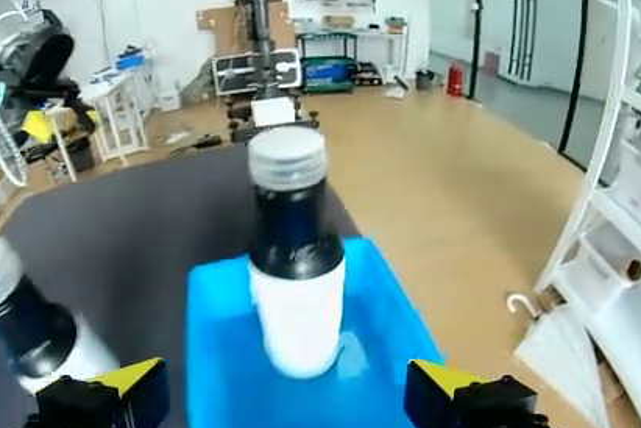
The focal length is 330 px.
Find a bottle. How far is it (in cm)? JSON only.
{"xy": [297, 255], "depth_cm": 19.2}
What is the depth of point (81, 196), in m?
0.550
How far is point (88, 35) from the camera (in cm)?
276.0
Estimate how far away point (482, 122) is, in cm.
290.5
